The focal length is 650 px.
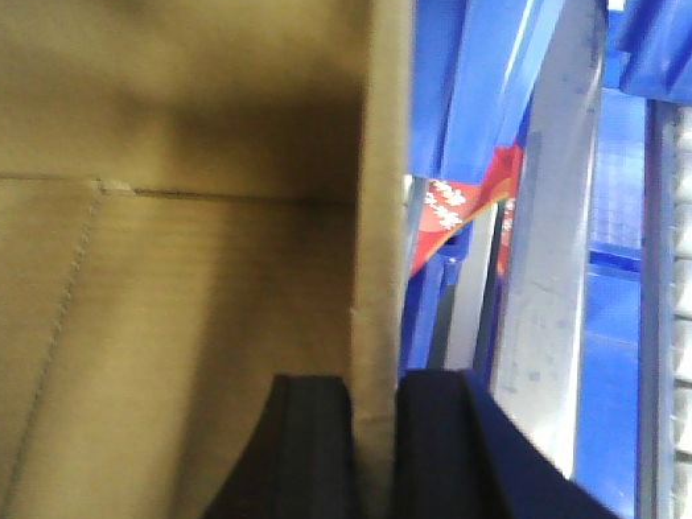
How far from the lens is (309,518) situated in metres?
0.076

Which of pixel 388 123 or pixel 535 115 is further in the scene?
pixel 535 115

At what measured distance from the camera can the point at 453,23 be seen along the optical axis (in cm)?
28.2

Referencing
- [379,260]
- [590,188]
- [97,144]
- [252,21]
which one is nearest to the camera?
[379,260]

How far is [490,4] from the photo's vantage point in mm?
270

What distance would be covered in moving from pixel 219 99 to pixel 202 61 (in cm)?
1.7

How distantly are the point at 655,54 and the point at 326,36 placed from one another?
22.6 centimetres

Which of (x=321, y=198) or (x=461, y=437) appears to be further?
(x=321, y=198)

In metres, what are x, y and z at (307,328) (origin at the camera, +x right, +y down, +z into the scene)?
(-0.017, 0.029, 0.280)

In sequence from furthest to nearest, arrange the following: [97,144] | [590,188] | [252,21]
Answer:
[590,188] > [97,144] > [252,21]

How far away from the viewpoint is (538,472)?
0.267ft

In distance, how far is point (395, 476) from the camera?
9.0 centimetres

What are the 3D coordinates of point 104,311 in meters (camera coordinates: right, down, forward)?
(-0.104, 0.022, 0.286)

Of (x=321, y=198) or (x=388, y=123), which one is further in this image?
(x=321, y=198)

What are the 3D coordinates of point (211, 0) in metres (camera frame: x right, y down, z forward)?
(-0.043, -0.084, 0.210)

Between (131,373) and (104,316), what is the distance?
0.099 ft

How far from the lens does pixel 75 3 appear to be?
0.212 meters

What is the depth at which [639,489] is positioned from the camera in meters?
0.332

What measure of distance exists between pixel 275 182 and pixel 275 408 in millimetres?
196

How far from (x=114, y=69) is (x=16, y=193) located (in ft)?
0.351

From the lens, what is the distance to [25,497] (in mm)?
255

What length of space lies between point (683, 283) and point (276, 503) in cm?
29.8

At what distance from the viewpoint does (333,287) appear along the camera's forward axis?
0.957ft
